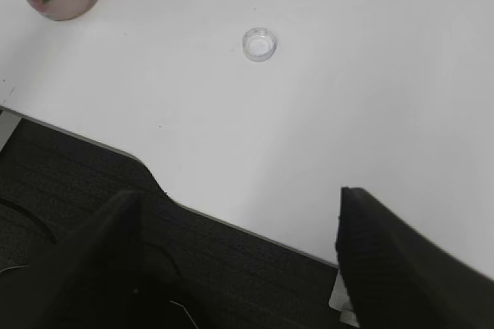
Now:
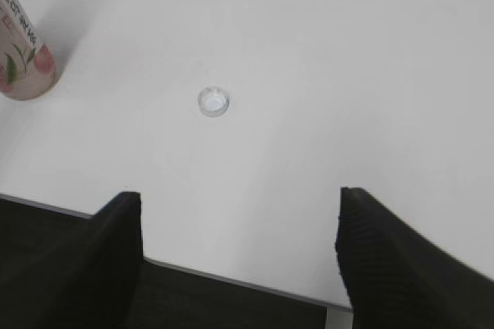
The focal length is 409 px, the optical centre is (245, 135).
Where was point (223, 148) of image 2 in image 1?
[264, 98]
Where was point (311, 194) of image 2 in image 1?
[353, 159]
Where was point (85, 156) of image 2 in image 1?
[119, 90]
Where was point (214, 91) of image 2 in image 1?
[261, 32]
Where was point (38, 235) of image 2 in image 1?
[72, 147]
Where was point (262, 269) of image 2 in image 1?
[291, 231]
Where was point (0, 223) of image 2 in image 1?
[38, 131]
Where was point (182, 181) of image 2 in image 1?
[217, 129]
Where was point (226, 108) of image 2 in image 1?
[272, 53]
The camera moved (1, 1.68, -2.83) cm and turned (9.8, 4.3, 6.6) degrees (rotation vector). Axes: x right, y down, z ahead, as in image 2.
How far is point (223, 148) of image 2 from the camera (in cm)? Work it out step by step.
Match in image 1: (264, 98)
Lens distortion: small
Without the rotation = (264, 98) rotated by (-9.8, -4.3, -6.6) degrees = (233, 168)
Shift in y = 168 - 148 = 20 px
Pixels from centre = 168 - 135 = 33 px
Depth = (focal length × move down - pixels from centre × move ahead) / shift = (409 × 1.68 - 33 × (-2.83)) / 20 = (687.12 - (-93.39)) / 20 = 780.51 / 20 = 39.0 cm
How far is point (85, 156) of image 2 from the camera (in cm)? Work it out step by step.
Match in image 1: (119, 90)
Lens distortion: small
Without the rotation = (119, 90) rotated by (-9.8, -4.3, -6.6) degrees = (84, 177)
Shift in y = 177 - 156 = 21 px
Pixels from centre = 177 - 135 = 42 px
Depth = (focal length × move down - pixels from centre × move ahead) / shift = (409 × 1.68 - 42 × (-2.83)) / 21 = (687.12 - (-118.86)) / 21 = 805.98 / 21 = 38.4 cm
